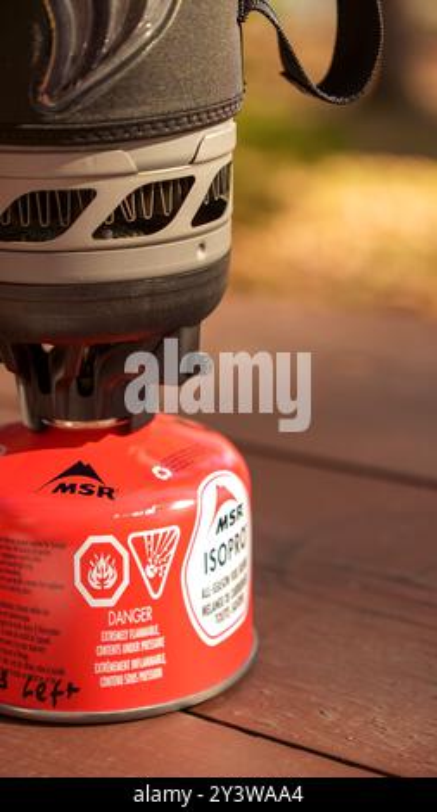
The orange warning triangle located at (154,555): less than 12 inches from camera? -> no
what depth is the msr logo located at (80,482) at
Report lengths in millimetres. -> approximately 697 millimetres
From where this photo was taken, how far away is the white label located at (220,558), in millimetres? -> approximately 710 millimetres
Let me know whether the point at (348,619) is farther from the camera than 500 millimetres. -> yes
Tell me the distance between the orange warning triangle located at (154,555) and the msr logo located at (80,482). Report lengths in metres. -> approximately 0.031 metres
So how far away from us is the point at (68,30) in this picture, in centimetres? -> approximately 64.0 centimetres
